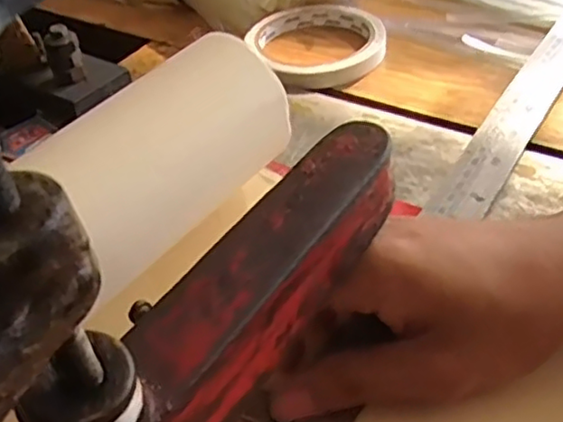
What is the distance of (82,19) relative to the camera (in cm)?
51.9

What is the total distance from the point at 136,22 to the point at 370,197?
36.5 cm

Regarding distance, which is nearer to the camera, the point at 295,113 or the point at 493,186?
the point at 493,186

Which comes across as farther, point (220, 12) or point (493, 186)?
point (220, 12)

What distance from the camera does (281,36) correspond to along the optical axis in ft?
1.560

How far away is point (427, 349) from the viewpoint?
219 millimetres

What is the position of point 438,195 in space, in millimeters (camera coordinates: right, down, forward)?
(78, -8, 321)

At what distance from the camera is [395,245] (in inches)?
8.46

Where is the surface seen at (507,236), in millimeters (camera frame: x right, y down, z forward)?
(81, 9, 230)

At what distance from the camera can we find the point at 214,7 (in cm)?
47.1

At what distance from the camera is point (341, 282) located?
209 millimetres

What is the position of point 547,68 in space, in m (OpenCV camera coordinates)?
(0.161, -0.086, 0.389)

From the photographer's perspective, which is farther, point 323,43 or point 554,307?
point 323,43

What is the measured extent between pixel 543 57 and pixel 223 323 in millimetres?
321

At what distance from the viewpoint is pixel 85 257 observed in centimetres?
10.6

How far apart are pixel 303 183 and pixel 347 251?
26 mm

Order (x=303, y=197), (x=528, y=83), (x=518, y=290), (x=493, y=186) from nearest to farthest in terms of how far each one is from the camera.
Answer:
1. (x=303, y=197)
2. (x=518, y=290)
3. (x=493, y=186)
4. (x=528, y=83)

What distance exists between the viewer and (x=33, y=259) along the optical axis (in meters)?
0.095

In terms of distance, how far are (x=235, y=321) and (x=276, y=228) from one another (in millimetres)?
35

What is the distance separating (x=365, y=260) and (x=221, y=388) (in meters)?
0.072

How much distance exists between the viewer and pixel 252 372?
0.171 metres

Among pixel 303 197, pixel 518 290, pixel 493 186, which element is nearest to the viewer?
pixel 303 197

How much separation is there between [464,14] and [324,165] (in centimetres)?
31.6
